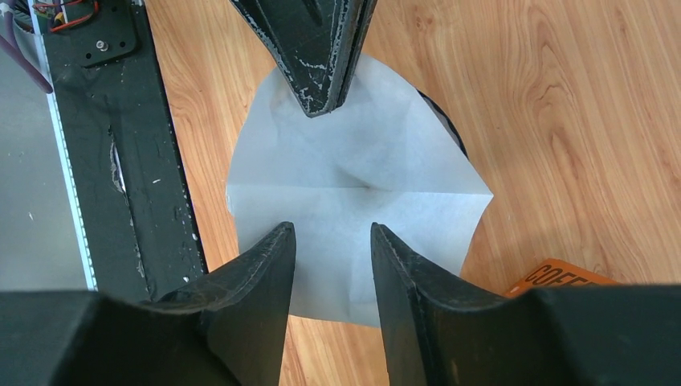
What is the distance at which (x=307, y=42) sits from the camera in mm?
117

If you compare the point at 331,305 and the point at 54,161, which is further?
the point at 54,161

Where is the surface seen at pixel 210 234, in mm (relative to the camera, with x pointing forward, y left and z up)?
(351, 129, -44)

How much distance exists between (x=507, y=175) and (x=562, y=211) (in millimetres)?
58

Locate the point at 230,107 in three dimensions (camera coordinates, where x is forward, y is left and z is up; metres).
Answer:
(0.354, 0.109, 0.086)

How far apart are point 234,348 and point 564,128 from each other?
352mm

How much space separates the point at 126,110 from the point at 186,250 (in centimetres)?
16.2

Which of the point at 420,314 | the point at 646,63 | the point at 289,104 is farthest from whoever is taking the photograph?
the point at 646,63

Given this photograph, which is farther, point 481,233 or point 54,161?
point 54,161

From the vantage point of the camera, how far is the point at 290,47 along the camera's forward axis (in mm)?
120

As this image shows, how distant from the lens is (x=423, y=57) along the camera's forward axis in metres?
0.33

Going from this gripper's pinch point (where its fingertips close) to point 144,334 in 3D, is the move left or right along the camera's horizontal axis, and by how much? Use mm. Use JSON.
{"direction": "left", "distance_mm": 16}

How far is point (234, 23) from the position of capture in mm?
357

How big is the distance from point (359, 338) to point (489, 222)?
0.542 feet

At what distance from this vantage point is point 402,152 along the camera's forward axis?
13.7cm

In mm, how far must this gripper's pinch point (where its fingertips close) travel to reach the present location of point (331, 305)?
34

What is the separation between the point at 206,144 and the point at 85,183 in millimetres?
139

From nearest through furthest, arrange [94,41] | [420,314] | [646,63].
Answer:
[420,314] < [646,63] < [94,41]

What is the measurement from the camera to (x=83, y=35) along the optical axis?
1.199 feet

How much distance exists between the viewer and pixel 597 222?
0.31m

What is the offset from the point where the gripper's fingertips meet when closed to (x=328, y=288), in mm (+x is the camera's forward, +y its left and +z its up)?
(3, -2, -25)

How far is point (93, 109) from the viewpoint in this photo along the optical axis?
0.37 metres

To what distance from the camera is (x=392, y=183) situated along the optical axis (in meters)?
0.14

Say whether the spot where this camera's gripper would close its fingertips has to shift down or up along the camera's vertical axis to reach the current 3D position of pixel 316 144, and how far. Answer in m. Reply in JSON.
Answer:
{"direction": "up", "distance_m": 0.037}

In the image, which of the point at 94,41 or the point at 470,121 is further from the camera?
the point at 94,41

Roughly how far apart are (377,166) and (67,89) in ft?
1.30

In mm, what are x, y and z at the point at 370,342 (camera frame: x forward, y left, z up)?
(328, -32, -145)
